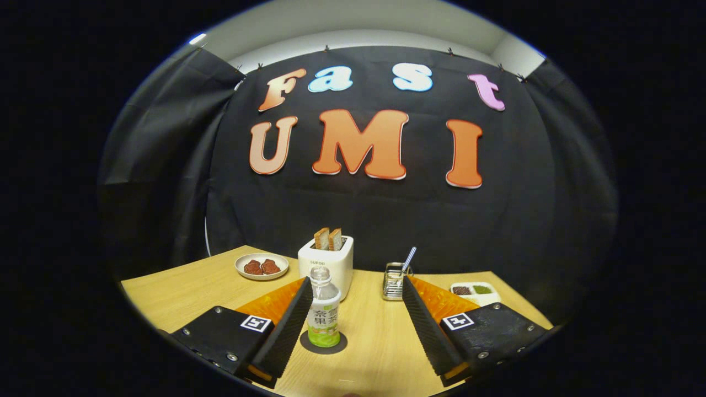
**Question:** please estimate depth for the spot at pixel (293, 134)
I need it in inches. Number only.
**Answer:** 26.9

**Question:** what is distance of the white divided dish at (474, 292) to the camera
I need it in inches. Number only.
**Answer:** 15.3

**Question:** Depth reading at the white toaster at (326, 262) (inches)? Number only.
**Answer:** 15.2

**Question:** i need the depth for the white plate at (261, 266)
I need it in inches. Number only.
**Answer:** 20.7

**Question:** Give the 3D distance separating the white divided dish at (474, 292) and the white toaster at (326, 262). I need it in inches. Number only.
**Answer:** 17.3

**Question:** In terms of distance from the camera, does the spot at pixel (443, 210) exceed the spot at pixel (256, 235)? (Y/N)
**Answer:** N

